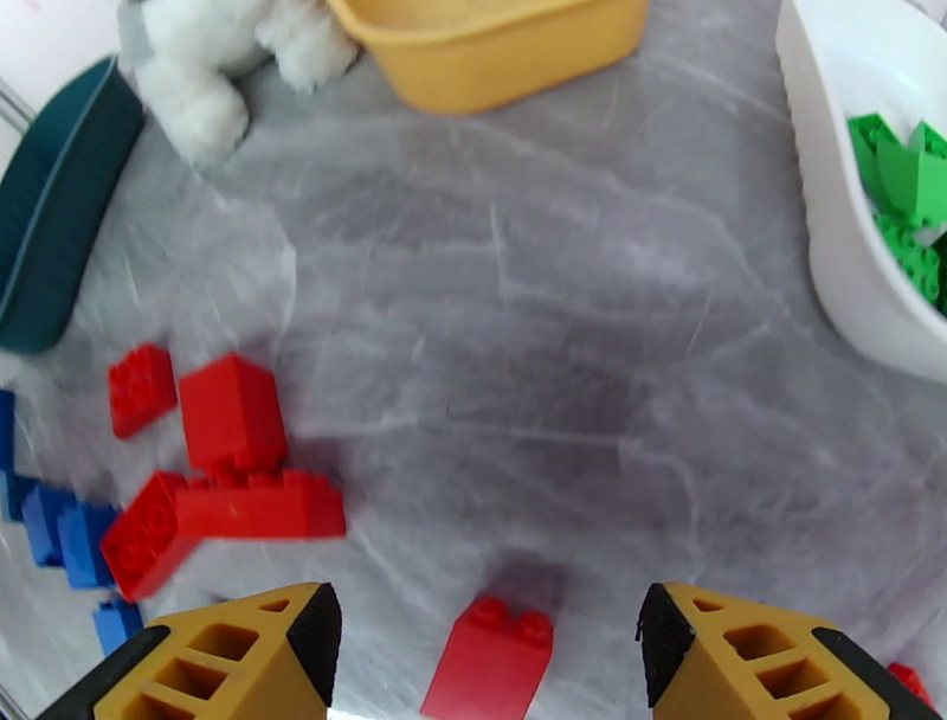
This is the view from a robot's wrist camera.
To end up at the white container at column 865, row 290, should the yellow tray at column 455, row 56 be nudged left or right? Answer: right
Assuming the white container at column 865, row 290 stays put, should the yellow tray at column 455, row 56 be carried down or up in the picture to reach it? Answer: down
